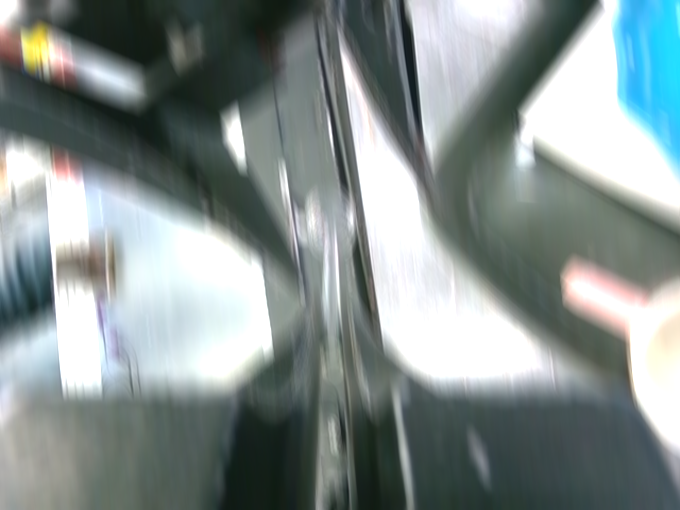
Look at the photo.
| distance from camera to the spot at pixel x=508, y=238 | 31.7 centimeters |
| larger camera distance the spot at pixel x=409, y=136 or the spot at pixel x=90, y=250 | the spot at pixel x=90, y=250 |
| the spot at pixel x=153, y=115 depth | 14.0 centimeters |
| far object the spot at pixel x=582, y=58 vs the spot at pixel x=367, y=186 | the spot at pixel x=367, y=186 |
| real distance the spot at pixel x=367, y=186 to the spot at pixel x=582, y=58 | 19.2 centimeters |
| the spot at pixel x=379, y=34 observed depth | 11.6 centimeters |
